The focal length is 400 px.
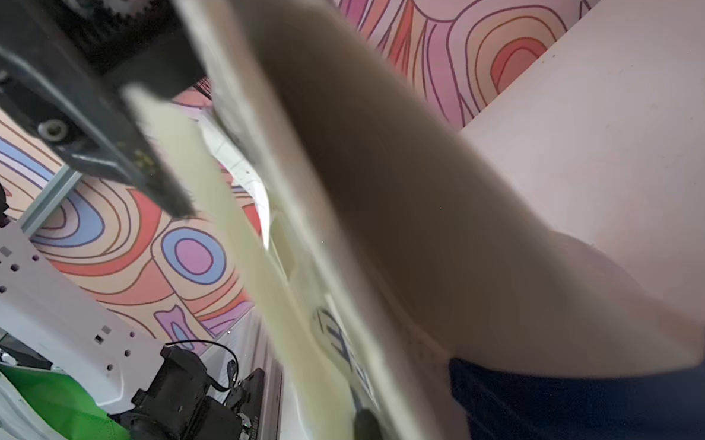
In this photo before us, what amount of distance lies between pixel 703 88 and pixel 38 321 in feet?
2.007

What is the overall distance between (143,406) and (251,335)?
0.893 feet

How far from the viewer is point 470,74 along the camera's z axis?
647mm

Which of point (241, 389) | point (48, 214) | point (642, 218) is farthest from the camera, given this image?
point (48, 214)

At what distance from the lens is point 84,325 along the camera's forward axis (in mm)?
390

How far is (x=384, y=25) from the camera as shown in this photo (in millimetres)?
608

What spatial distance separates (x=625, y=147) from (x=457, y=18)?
35.7 cm

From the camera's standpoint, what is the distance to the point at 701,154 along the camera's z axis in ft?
0.974

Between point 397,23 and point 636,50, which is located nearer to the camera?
point 636,50

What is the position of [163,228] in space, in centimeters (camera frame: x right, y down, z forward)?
(-32.9, 1.2, 70.0)

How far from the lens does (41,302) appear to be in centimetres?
36.7

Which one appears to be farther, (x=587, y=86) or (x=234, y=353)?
(x=234, y=353)

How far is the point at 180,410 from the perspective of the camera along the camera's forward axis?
43.6 cm

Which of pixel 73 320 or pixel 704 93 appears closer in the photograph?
pixel 704 93

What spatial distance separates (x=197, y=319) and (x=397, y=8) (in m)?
0.630

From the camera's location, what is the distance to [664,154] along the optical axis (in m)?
0.321

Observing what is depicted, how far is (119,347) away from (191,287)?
349 mm

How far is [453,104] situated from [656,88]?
0.323 m

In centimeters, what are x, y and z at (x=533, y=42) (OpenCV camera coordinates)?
(29.4, -27.1, 63.6)

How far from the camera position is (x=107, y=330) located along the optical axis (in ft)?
1.329

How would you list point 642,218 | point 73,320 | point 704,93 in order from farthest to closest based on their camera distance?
1. point 73,320
2. point 704,93
3. point 642,218

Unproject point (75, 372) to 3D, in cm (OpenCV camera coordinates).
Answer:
(-26.3, 13.5, 38.8)

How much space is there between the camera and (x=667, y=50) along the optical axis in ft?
1.293
